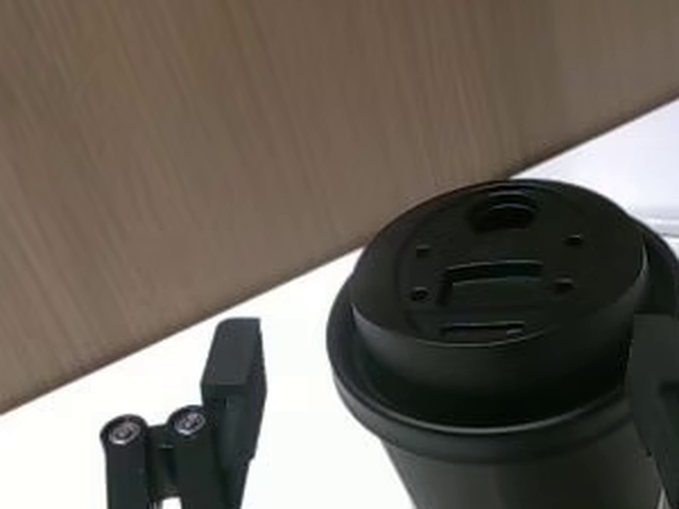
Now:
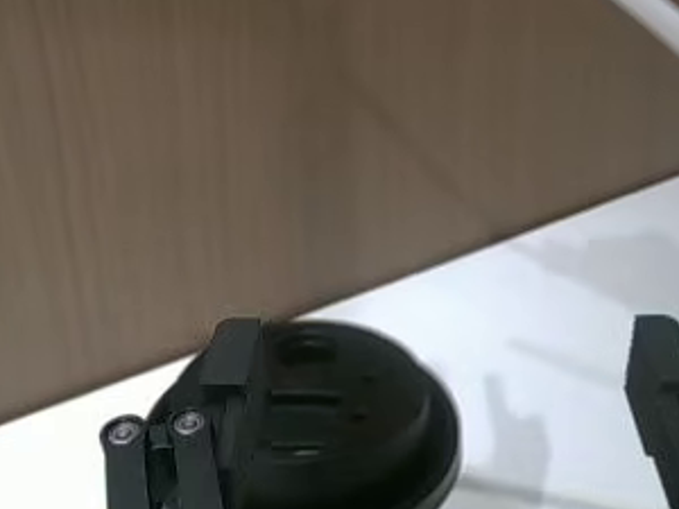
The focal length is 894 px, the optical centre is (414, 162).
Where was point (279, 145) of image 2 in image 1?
out of view
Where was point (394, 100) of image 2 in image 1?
out of view
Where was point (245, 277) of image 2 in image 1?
[448, 141]
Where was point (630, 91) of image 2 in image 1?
out of view
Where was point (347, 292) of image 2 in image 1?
[561, 147]
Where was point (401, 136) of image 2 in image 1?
out of view
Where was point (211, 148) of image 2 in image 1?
[391, 8]
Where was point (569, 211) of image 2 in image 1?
out of view
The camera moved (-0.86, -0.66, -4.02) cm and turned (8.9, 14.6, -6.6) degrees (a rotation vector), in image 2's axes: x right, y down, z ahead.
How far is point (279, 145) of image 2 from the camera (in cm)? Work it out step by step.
Match in image 1: out of view, so can't triangulate
Depth by eye ≈ 44.3 cm
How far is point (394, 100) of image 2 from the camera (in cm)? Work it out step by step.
Match in image 1: out of view, so can't triangulate
Depth by eye ≈ 47.8 cm
